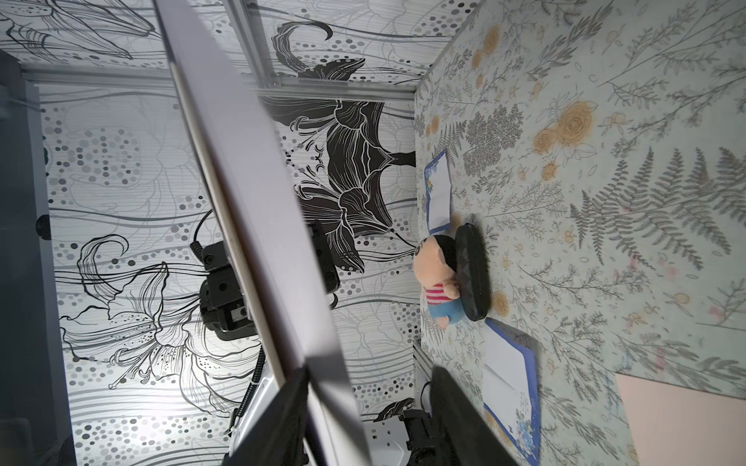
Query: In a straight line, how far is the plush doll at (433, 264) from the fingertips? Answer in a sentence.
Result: Measured from the fingertips, the plush doll at (433, 264) is 44.4 cm away.
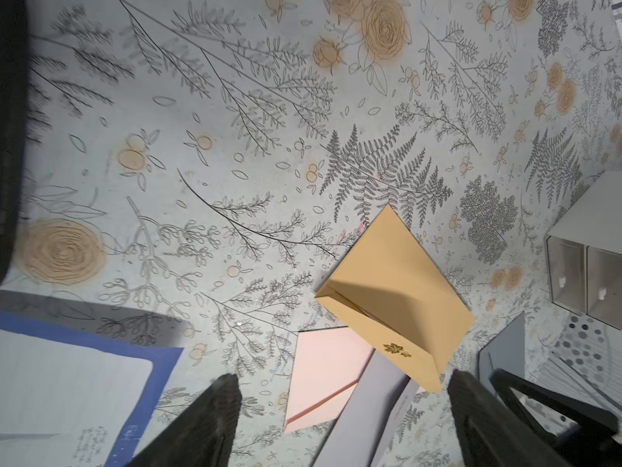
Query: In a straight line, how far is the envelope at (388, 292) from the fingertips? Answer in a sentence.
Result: Measured from the fingertips, the envelope at (388, 292) is 19.2 cm away.
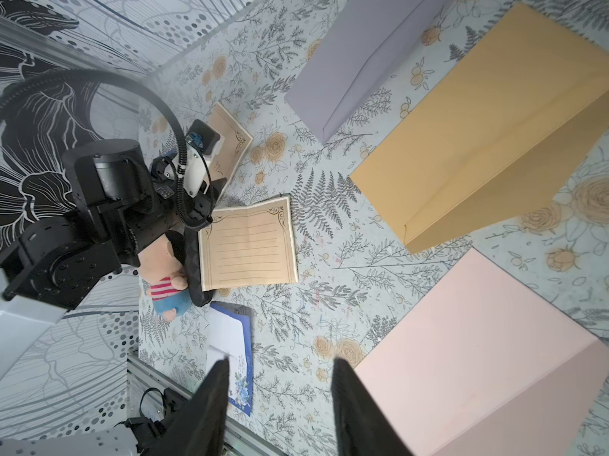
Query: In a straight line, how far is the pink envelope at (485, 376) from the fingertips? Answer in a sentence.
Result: Measured from the fingertips, the pink envelope at (485, 376) is 28.2 cm away.
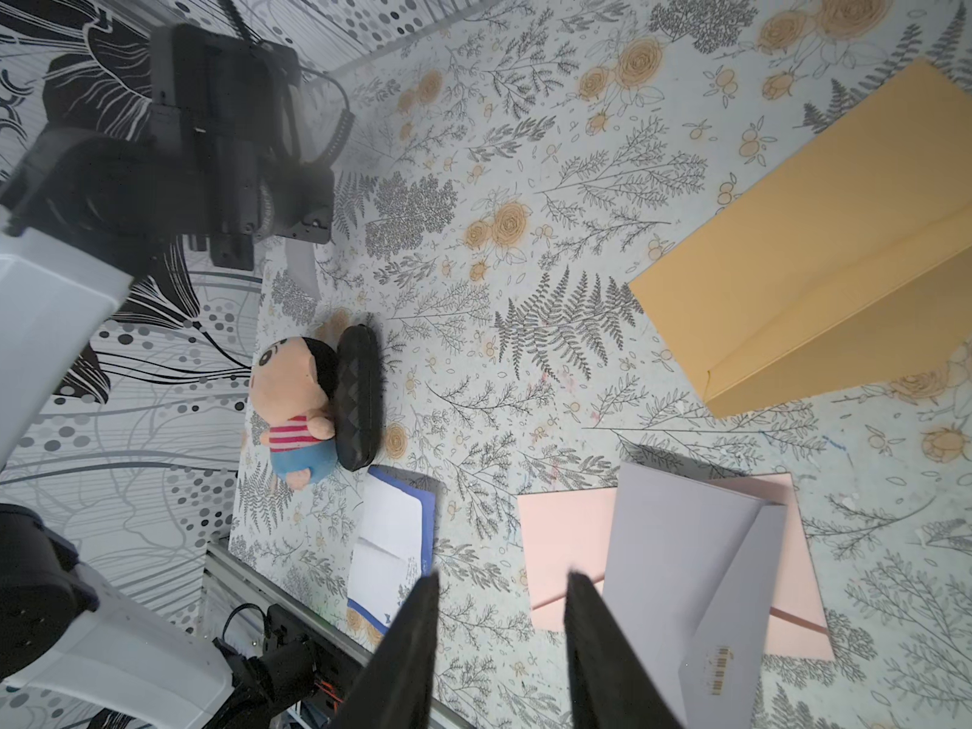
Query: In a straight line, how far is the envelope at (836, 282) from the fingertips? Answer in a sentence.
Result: Measured from the fingertips, the envelope at (836, 282) is 30.7 cm away.
